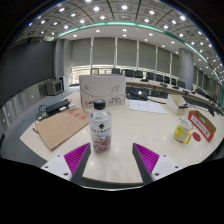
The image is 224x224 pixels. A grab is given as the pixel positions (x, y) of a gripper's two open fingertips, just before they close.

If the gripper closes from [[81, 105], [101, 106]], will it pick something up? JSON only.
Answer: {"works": false, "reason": "misses"}

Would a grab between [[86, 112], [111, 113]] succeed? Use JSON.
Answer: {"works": true}

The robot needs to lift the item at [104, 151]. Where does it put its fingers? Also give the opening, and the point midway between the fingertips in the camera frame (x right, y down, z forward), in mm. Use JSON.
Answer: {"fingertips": [[82, 113], [116, 113]], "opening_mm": 86, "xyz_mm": [-34, 4, 223]}

